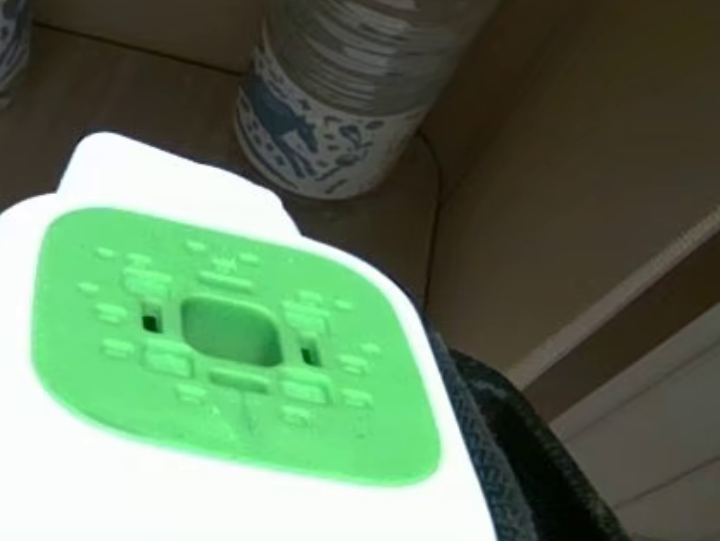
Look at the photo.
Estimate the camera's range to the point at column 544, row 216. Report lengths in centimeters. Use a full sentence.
The point at column 544, row 216 has a depth from the camera of 37.2 centimeters.
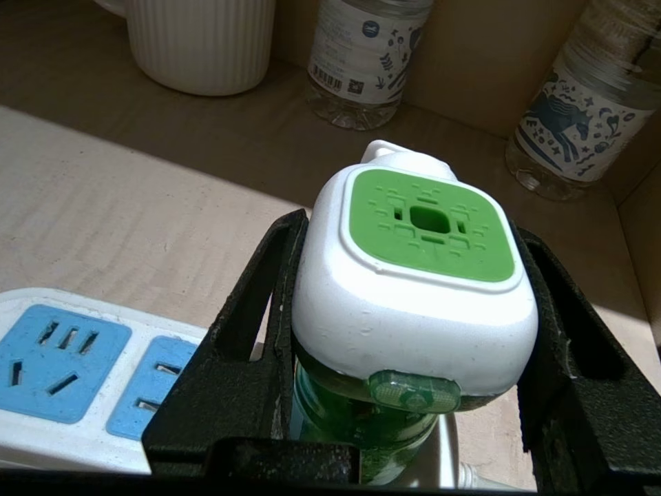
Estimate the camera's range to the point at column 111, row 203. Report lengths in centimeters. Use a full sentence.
The point at column 111, row 203 has a depth from the camera of 23.0 centimeters.
